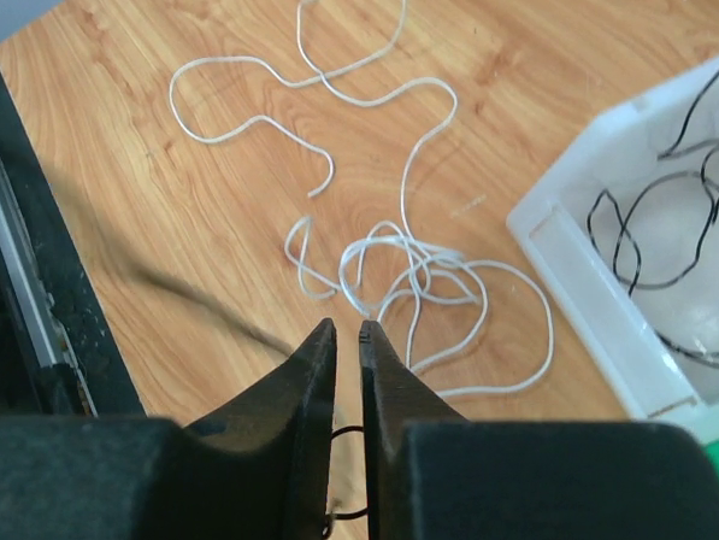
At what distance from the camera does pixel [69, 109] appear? It's 0.396 metres away.
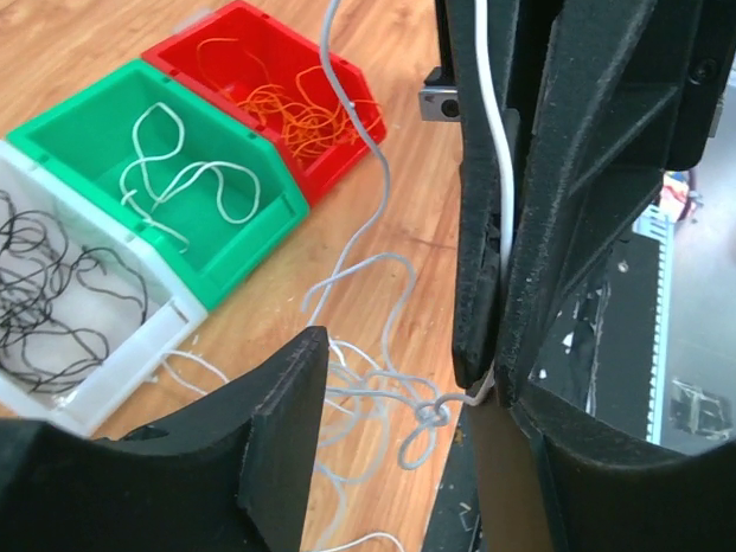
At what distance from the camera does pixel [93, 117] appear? It's 0.405 metres away.
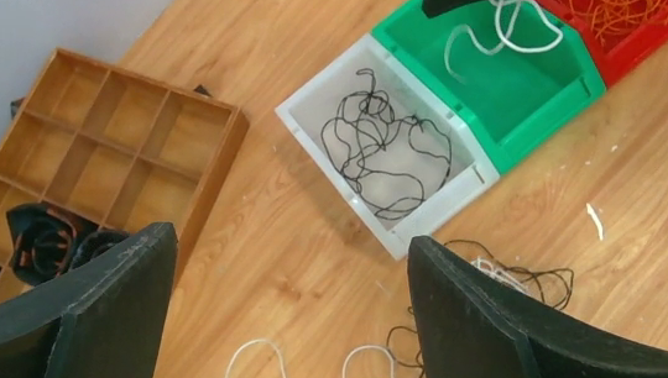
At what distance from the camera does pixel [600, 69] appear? It's 0.483 metres away.
